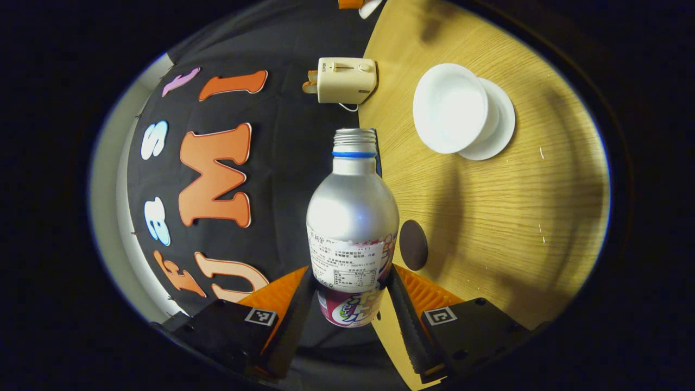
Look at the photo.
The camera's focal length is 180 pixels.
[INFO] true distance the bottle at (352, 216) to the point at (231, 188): 487 mm
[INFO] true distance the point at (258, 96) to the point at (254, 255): 616 mm
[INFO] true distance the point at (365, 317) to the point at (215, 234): 508 mm
